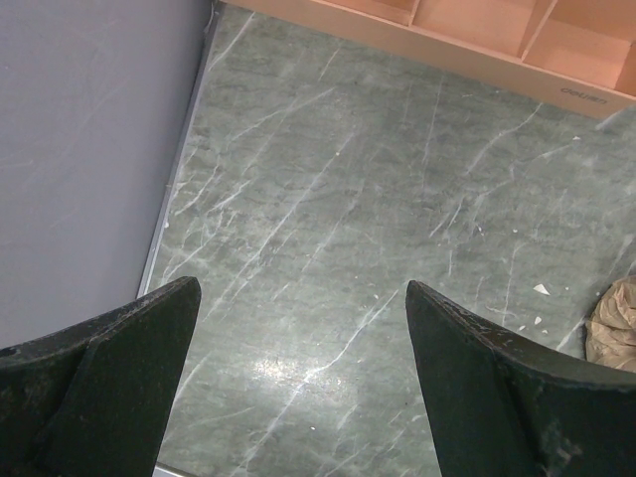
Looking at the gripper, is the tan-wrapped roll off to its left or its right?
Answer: right
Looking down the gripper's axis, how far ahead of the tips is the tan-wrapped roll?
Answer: 0.036 m
